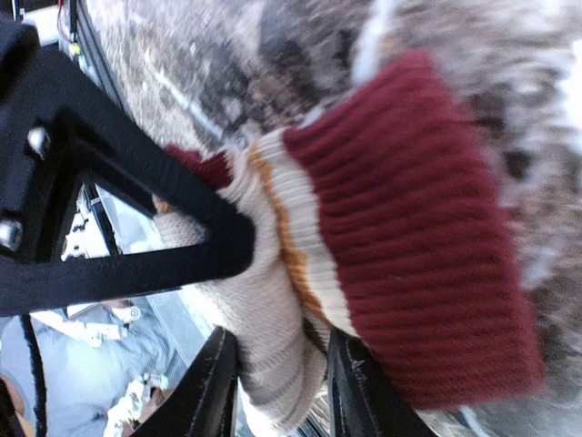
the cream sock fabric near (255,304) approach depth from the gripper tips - 6 mm.
